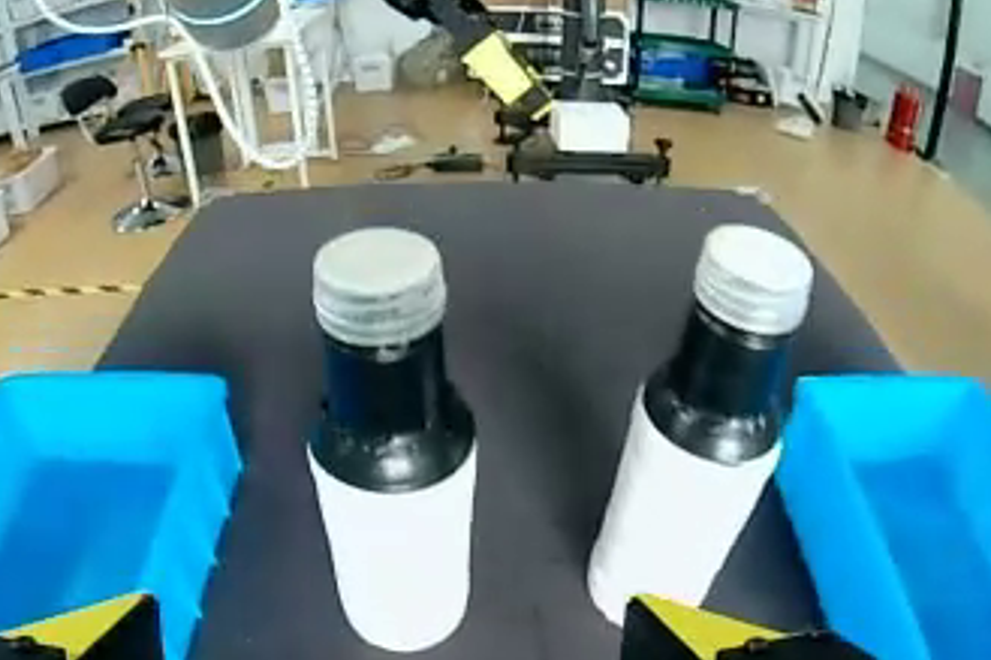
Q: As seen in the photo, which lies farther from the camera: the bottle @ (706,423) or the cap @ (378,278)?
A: The bottle.
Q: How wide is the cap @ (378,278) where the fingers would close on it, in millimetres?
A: ~38 millimetres.
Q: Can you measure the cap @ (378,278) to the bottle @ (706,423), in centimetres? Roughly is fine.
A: ~13 centimetres.
